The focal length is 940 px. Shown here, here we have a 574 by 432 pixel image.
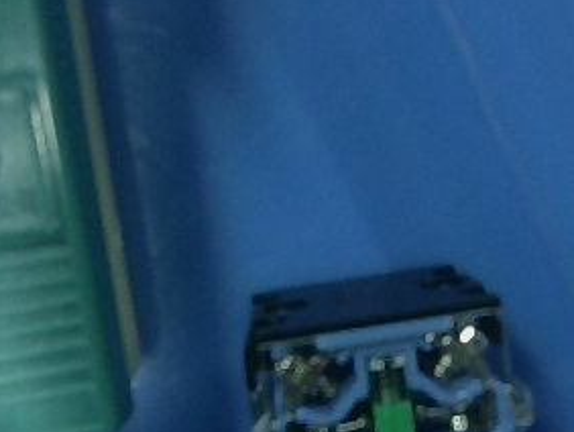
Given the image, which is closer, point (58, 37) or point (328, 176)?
point (58, 37)

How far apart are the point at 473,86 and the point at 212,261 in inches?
1.96

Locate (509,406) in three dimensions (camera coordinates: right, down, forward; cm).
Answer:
(3.1, 2.7, 13.0)

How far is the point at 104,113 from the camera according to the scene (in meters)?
0.145

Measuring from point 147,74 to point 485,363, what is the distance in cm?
6.6

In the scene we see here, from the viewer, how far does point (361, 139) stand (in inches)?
5.85

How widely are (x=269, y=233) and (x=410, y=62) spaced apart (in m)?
0.035

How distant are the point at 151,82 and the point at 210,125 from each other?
11 mm

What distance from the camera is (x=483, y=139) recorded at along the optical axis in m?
0.150

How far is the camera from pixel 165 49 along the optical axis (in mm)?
144

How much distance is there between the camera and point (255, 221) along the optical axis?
0.493 ft

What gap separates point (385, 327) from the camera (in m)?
0.130

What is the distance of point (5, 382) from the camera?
12.4cm

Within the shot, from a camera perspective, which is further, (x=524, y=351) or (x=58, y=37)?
(x=524, y=351)

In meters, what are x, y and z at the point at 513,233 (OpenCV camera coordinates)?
(0.037, 0.003, 0.152)

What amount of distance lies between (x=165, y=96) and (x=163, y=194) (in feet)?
0.049

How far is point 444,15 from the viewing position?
0.145 metres

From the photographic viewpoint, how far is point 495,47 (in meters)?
0.146

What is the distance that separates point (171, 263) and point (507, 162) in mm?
56

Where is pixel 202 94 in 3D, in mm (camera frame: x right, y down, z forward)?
(-13, -18, 146)

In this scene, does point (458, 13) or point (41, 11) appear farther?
point (458, 13)
